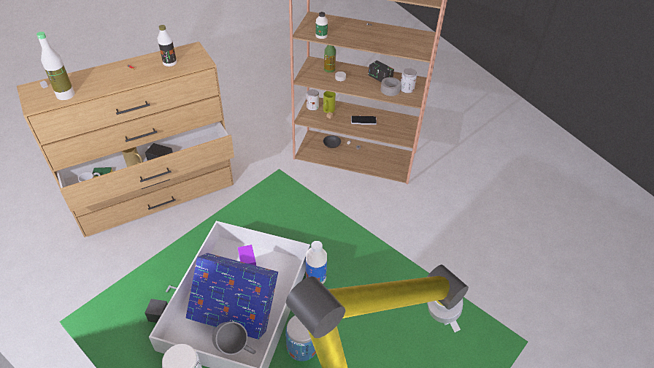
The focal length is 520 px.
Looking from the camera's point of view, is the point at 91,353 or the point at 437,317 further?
the point at 91,353

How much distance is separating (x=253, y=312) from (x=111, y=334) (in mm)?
397

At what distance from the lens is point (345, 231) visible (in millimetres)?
1650

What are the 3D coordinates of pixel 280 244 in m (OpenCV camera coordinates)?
(-0.140, 0.184, 1.551)

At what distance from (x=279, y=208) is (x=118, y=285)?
53.9 cm

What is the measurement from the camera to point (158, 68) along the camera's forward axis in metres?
2.453

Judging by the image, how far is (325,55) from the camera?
2.859m

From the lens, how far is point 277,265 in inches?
60.91

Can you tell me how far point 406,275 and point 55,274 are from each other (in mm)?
1943

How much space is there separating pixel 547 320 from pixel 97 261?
2.280 m

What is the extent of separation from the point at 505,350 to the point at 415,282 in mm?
680

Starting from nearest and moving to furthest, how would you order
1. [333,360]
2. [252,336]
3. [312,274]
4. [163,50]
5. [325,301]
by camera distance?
[325,301] < [333,360] < [252,336] < [312,274] < [163,50]

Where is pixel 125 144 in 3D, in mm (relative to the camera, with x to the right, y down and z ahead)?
(-982, -194, 2507)

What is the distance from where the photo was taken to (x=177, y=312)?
1424 millimetres

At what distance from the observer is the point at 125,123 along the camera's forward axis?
95.88 inches

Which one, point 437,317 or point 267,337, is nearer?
point 437,317

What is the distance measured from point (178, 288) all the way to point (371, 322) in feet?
1.766

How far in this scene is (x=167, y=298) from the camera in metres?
1.462

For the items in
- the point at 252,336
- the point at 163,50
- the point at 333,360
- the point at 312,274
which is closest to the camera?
the point at 333,360

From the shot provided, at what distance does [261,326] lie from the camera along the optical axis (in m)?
1.332

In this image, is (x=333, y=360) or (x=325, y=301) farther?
(x=333, y=360)

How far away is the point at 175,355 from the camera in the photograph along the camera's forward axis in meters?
1.210

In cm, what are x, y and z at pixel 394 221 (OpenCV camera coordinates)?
(38.2, 21.3, 291.4)
